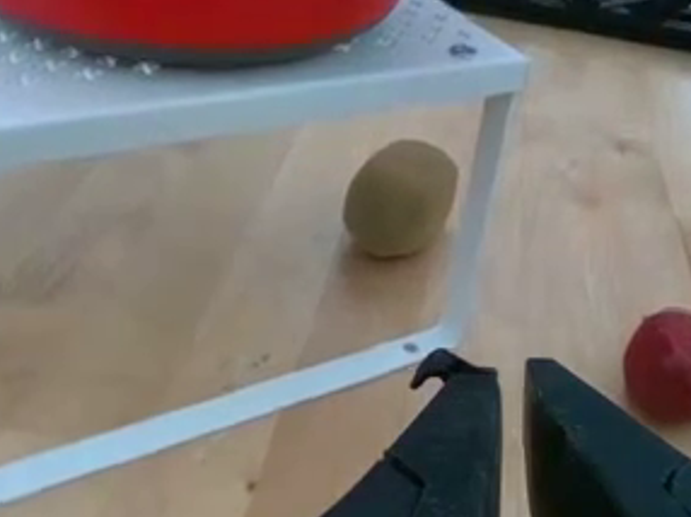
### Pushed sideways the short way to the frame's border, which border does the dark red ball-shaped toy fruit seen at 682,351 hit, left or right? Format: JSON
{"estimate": "right"}

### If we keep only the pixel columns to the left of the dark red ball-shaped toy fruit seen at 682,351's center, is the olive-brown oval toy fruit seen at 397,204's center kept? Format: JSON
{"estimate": "yes"}

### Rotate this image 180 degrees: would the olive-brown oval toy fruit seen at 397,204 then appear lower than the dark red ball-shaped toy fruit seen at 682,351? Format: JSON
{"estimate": "yes"}

